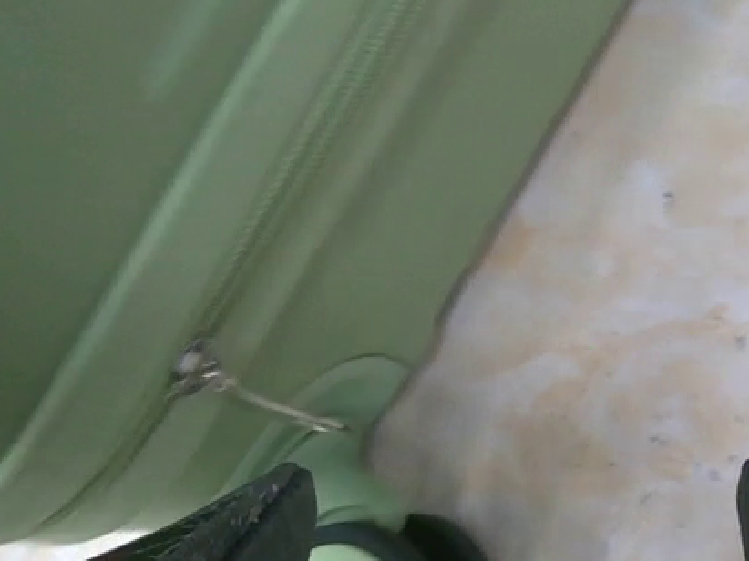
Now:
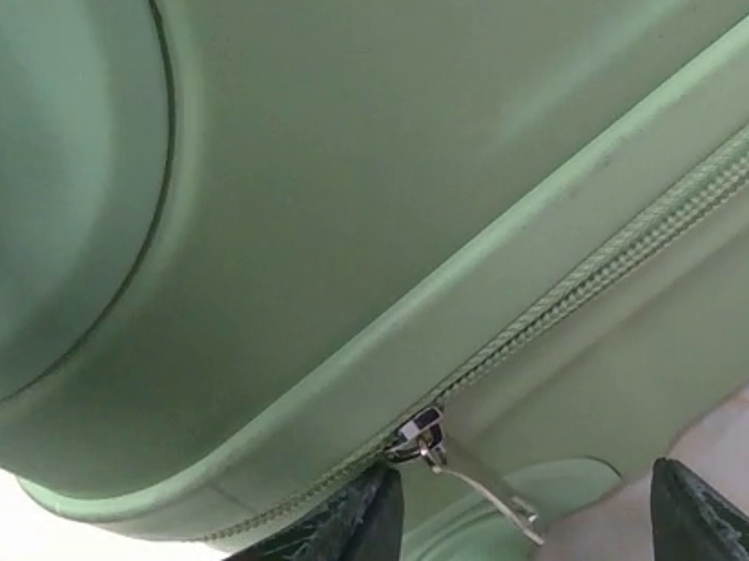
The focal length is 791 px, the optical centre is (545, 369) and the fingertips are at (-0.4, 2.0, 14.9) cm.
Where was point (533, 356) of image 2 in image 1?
[270, 270]
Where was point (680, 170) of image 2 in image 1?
[315, 85]
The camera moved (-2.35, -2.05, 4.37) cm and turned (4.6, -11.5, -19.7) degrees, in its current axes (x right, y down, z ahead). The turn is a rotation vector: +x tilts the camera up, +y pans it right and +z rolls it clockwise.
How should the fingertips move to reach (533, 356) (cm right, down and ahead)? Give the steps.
Match in image 1: (270, 270)
Lens distortion: small
With the camera's turn undone = (270, 270) rotated by (-4.6, 11.5, 19.7) degrees = (473, 280)
Parallax in y = 280 − 356 = -76 px
Pixels from centre = 280 − 369 = -89 px
Depth = (focal length × move down − pixels from centre × move ahead) ÷ parallax = (791 × (-2.05) − (-89) × 4.37) ÷ (-76) = (-1621.55 − (-388.93)) ÷ (-76) = -1232.62 ÷ (-76) = 16.2 cm
Right of the camera = (x − centre x) × depth ÷ focal length = (533 − 545) × 16.2 ÷ 791 = -0.2 cm
Down from the camera = (y − centre y) × depth ÷ focal length = (356 − 369) × 16.2 ÷ 791 = -0.3 cm
From the fingertips = (right, down, depth) − fingertips = (-0.2, -0.3, 16.2) − (-0.4, 2.0, 14.9) = (0.2, -2.3, 1.3) cm
Between the fingers? no
